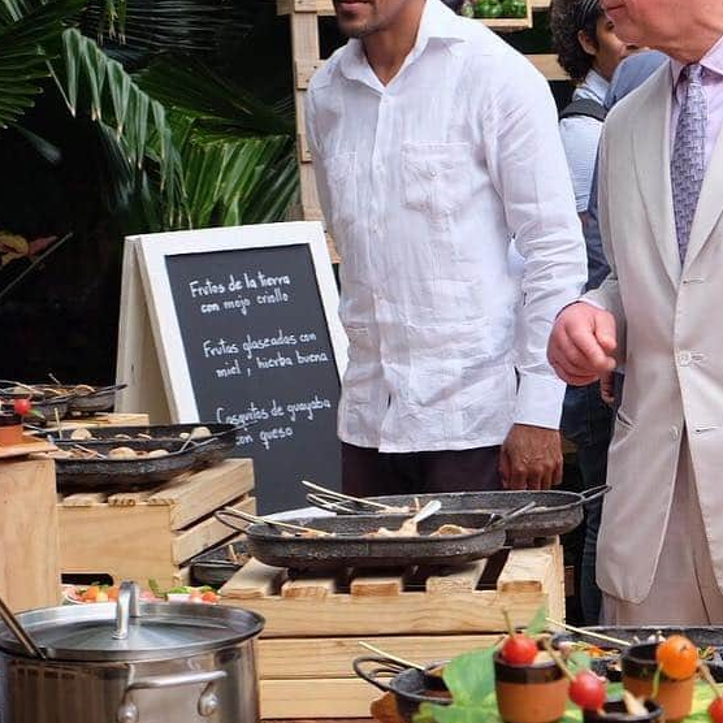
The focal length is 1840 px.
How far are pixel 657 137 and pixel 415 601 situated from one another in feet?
3.32

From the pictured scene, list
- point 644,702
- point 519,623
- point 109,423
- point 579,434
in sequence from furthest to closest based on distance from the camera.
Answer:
point 579,434 → point 109,423 → point 519,623 → point 644,702

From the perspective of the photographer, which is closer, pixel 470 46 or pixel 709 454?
pixel 709 454

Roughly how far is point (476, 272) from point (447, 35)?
0.47 metres

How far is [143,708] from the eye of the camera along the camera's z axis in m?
1.47

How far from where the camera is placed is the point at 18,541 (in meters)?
2.30

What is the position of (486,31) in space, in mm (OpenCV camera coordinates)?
(251, -660, 3692)

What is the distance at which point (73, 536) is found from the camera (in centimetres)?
264

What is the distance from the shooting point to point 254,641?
1546 mm

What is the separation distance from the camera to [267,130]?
6017mm

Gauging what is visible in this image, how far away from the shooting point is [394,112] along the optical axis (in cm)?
363

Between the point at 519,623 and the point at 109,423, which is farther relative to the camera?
the point at 109,423

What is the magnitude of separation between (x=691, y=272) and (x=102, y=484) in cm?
92

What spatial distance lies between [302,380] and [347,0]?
153 centimetres

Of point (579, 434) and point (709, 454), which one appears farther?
point (579, 434)

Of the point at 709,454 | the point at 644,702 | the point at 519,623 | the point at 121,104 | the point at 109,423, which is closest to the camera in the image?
the point at 644,702

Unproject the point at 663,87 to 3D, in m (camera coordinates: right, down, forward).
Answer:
(0.46, -0.42, 2.84)

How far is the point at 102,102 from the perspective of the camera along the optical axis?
5333mm

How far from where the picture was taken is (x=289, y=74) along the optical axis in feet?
21.1

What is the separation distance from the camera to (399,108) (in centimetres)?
362

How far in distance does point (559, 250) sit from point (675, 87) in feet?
2.21

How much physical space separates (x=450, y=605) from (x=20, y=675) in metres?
0.69

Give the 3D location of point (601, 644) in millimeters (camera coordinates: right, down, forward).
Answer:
(227, 269, 1791)
